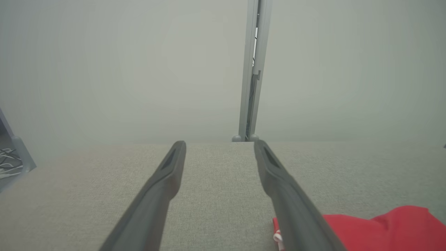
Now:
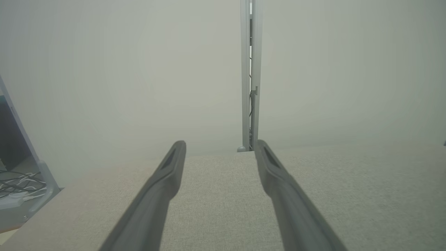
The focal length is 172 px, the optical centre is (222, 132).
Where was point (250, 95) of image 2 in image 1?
[251, 78]
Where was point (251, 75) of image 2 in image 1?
[254, 58]
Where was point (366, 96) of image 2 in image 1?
[374, 91]
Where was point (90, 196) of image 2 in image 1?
[57, 183]
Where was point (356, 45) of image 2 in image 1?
[371, 34]
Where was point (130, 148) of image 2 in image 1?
[115, 129]
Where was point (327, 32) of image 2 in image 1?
[342, 16]
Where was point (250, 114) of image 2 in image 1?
[249, 98]
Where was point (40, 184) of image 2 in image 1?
[17, 162]
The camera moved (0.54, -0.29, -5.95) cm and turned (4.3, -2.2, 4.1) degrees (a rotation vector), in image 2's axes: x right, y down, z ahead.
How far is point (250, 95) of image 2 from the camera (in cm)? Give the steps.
Same point in image 1: (251, 78)
Lens distortion: small
With the camera's turn undone = (251, 78) rotated by (-4.3, 2.2, -4.1) degrees = (254, 89)
Disparity in y = 89 - 95 = -6 px, too small to triangulate
Estimated depth ≈ 70.9 cm
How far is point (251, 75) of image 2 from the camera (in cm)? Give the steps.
Same point in image 1: (254, 58)
Lens distortion: small
With the camera's turn undone = (254, 58) rotated by (-4.3, 2.2, -4.1) degrees = (255, 70)
Disparity in y = 70 - 75 = -5 px, too small to triangulate
Estimated depth ≈ 67.5 cm
